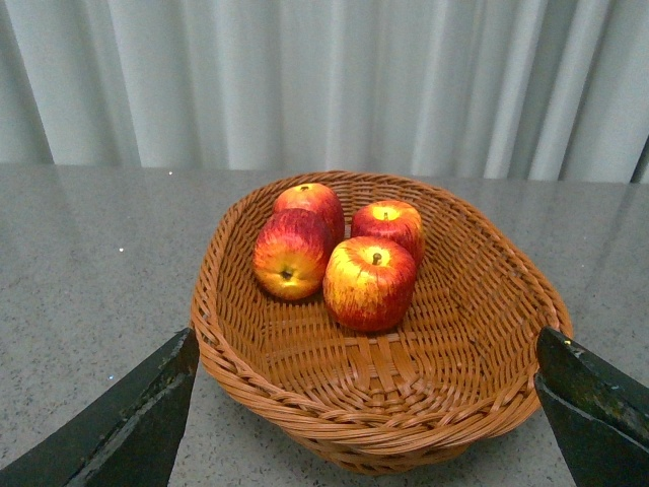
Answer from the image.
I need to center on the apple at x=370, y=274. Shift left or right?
right
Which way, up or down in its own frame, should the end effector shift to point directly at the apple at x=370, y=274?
down
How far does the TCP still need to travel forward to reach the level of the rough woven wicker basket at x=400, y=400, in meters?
0.096
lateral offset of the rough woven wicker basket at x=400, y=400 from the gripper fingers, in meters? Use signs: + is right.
+0.039
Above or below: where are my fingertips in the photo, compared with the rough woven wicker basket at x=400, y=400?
above
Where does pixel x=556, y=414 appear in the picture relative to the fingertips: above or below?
below
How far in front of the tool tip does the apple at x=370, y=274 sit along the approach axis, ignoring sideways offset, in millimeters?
156
